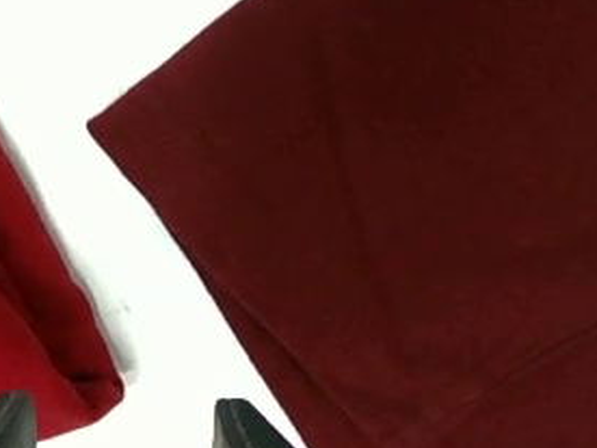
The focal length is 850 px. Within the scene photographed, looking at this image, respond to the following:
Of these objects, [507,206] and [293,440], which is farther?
[293,440]

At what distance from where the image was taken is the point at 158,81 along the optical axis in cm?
19.9

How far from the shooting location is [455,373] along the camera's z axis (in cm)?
22.4

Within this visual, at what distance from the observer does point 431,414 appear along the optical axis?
0.748 ft

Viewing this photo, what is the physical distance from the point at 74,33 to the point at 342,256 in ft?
0.281

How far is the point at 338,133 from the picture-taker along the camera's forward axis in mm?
204

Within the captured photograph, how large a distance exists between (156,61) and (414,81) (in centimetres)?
6.1

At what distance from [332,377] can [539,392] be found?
0.053 meters

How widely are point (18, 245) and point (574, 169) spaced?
137 millimetres

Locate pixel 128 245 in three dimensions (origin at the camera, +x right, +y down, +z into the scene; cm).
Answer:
(-4.6, 0.6, 22.6)

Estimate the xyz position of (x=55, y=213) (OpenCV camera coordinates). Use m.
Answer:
(-0.066, -0.003, 0.224)

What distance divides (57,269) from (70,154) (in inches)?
1.25

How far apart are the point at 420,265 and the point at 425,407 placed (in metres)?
0.041

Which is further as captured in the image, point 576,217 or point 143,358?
point 143,358

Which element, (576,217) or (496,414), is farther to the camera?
(496,414)

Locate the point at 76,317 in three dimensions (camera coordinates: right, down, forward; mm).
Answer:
(-61, 26, 227)

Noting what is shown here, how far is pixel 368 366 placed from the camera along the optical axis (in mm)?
224

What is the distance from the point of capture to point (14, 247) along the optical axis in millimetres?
217

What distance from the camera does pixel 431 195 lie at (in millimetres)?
209

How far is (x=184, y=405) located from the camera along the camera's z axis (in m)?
0.243

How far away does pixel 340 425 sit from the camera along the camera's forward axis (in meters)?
0.234
